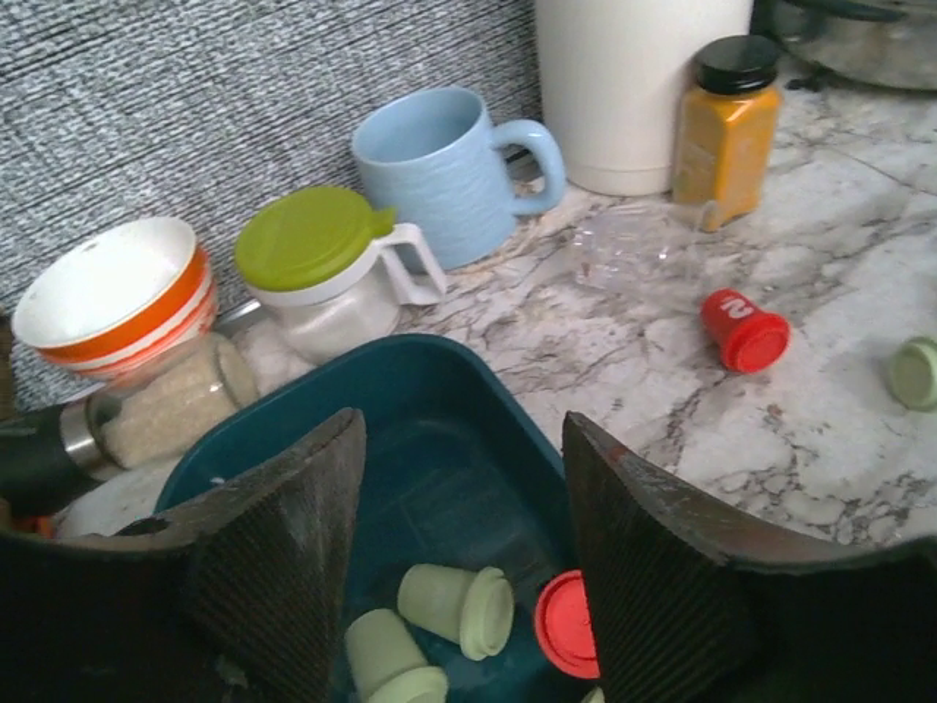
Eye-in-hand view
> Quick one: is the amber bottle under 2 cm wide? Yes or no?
No.
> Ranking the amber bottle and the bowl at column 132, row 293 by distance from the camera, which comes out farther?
bowl
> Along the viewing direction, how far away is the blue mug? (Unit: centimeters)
39.5
